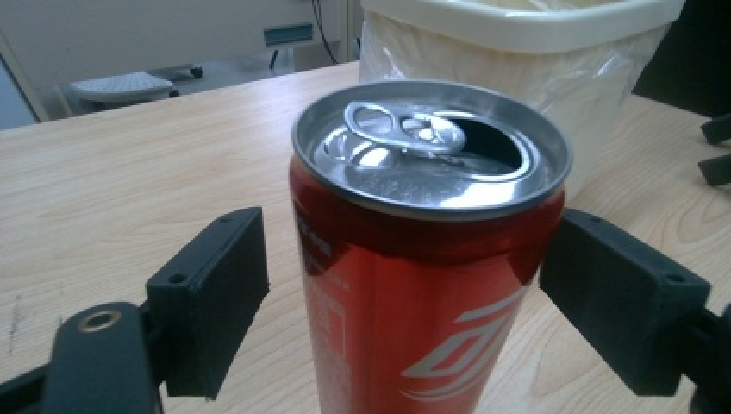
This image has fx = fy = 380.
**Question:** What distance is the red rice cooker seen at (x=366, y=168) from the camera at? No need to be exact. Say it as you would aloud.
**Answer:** Not found.

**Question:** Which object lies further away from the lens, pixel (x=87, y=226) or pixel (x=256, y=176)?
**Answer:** Pixel (x=256, y=176).

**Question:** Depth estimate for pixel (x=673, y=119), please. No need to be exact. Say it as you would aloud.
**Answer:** Four hundred forty-seven millimetres.

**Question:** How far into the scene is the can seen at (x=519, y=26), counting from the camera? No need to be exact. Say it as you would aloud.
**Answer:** One hundred sixty-nine millimetres.

